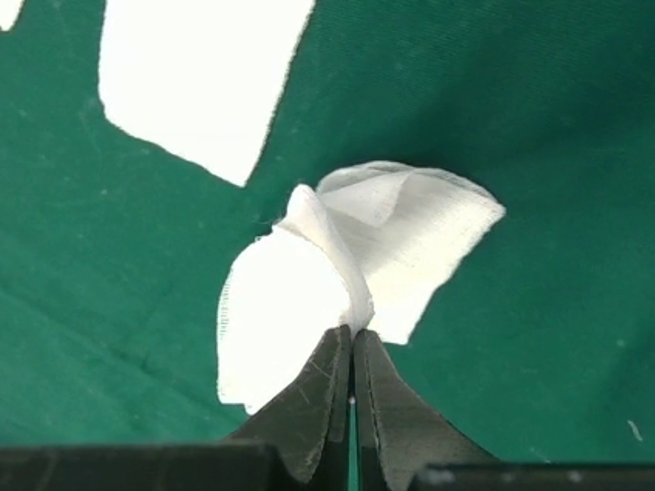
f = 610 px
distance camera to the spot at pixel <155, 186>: 20.1 cm
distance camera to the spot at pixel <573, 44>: 13.1 cm
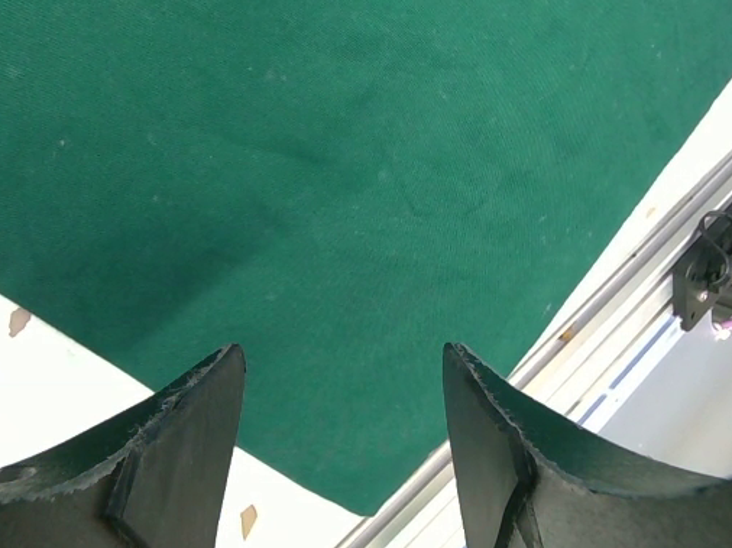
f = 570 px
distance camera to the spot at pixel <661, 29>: 29.2 cm
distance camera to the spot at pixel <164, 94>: 15.7 cm
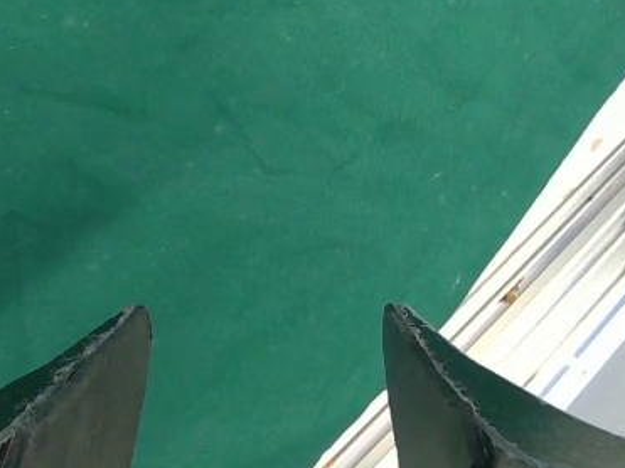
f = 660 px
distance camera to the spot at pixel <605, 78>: 34.1 cm
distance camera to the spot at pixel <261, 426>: 26.6 cm
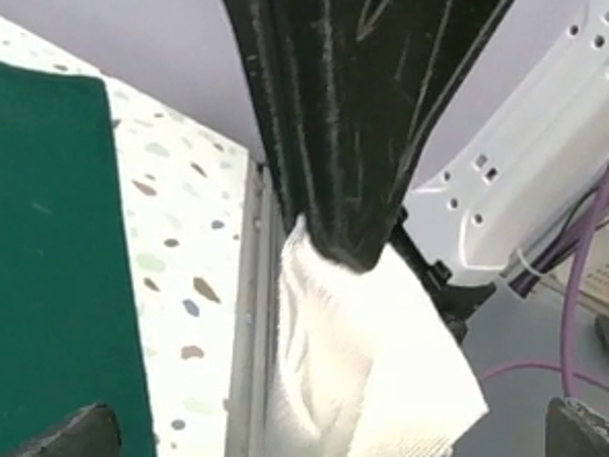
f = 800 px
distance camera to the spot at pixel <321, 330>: 13.1 cm
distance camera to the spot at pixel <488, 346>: 75.2 cm
